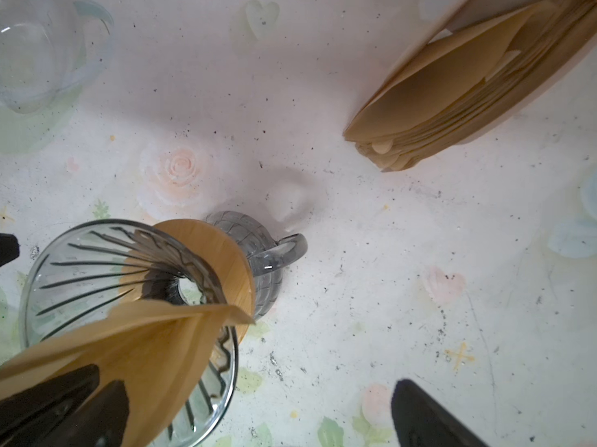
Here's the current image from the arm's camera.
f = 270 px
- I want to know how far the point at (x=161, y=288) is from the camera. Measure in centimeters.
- Depth: 17.9 centimeters.
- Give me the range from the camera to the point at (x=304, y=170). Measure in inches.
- Estimated at 11.0 inches.
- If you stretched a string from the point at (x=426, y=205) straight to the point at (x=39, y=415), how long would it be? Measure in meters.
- Straight line: 0.298 meters.
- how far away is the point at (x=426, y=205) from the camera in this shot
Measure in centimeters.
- Roughly 27.7 centimeters.
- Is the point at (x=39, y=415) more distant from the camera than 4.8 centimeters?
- yes
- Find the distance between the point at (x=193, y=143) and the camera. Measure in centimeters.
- Roughly 28.3 centimeters.
